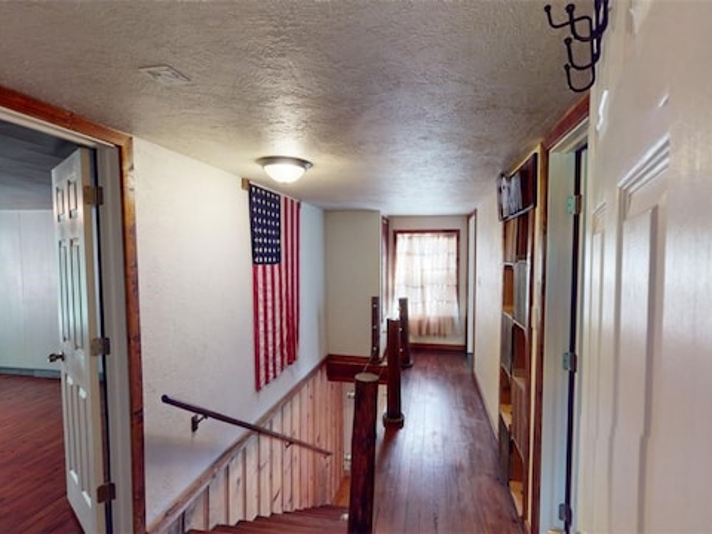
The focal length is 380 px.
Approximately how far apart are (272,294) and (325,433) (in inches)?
91.2

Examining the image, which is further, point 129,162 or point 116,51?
point 129,162

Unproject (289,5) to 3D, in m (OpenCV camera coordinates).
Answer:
(-0.15, -0.61, 0.91)

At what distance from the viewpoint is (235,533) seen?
2.39 m

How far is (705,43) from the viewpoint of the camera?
0.83 feet

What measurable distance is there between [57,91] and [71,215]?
81cm

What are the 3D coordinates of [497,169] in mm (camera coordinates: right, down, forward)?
(977, -667, 2585)

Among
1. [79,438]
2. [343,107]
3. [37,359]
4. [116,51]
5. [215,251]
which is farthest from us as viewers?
[37,359]

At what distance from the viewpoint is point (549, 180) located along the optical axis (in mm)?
1825

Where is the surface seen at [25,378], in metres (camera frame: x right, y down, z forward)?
(-4.09, 1.40, 5.04)

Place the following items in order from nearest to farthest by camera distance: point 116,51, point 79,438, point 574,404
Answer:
point 116,51 → point 574,404 → point 79,438

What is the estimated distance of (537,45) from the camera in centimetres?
103

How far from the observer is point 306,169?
8.53 feet

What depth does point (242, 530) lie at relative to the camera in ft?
8.13

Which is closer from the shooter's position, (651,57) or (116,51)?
(651,57)

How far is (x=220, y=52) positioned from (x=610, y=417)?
1260 millimetres

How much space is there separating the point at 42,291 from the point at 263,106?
5.05 m

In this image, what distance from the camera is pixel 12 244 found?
5.07 metres

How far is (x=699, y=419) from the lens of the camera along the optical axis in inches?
9.9

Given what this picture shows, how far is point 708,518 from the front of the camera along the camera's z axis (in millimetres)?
235

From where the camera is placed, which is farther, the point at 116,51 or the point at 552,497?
the point at 552,497

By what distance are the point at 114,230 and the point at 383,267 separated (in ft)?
13.3

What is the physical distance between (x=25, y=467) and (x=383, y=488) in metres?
2.69
